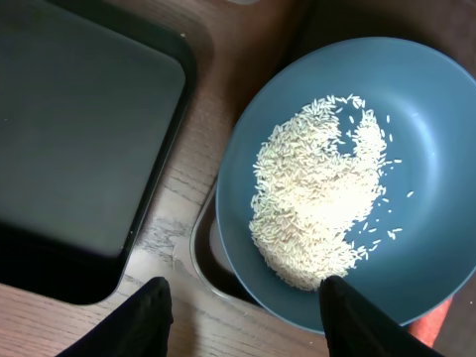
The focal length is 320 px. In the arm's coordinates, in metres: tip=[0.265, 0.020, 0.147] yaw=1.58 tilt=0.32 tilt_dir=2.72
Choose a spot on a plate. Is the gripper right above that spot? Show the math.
Plate: pixel (442, 149)
Going straight down, the gripper lands at: (221, 205)
Offset right in the image ≈ 0.168 m
Offset up in the image ≈ 0.031 m
Image right, in the arm's axes = (cos(yaw), sin(yaw)) = (cos(1.58), sin(1.58)) = (-0.009, 1.000)
Image up, in the arm's axes = (-sin(yaw), cos(yaw)) = (-1.000, -0.009)
Move = offset right · image right + offset up · image up = 0.168 · (-0.009, 1.000) + 0.031 · (-1.000, -0.009) = (-0.033, 0.168) m
Goal = tip + move = (0.265, 0.020) + (-0.033, 0.168) = (0.232, 0.188) m
Distance to move = √((-0.033)² + 0.168²) = 0.171 m
Lined up (within 0.02 m)? 0.171 ≥ 0.02, so no
